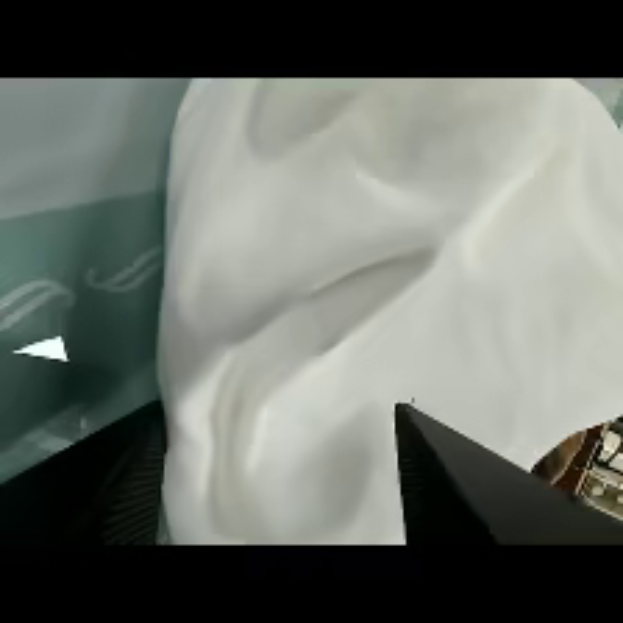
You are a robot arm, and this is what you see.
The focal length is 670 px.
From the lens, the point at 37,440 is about 15.8 centimetres away.
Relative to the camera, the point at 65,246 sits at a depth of 14.5 centimetres.
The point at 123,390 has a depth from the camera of 17.8 centimetres.
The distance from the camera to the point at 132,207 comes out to 15.8 centimetres.
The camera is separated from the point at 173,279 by 17.4 centimetres.
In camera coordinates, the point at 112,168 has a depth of 14.8 centimetres.
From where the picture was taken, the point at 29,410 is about 15.2 centimetres away.
